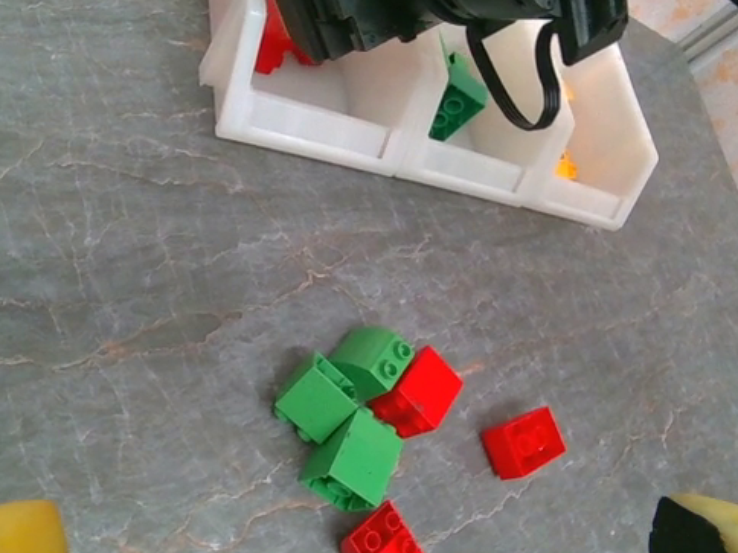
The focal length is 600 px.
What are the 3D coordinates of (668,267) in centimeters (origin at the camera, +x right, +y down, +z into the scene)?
(30.0, -0.9, 61.1)

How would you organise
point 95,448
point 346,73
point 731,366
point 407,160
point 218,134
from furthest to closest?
1. point 731,366
2. point 346,73
3. point 407,160
4. point 218,134
5. point 95,448

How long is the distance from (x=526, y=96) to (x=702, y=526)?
40.9 cm

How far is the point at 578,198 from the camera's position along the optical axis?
1.570 feet

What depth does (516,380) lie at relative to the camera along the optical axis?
1.381ft

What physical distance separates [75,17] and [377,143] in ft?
0.610

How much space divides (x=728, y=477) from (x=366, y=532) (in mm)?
397

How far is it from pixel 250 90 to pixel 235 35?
0.091ft

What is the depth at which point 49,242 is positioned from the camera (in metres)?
0.278

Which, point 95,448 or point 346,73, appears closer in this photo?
point 95,448

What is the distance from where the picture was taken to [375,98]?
1.292 ft

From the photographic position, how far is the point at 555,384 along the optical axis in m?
0.442

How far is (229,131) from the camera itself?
0.329 meters

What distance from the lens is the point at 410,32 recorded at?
1.005ft

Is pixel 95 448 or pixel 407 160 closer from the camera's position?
pixel 95 448

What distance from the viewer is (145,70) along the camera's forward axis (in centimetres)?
34.9

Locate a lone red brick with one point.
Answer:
(522, 444)

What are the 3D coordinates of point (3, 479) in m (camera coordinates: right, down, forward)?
(-0.147, 0.082, 0.230)
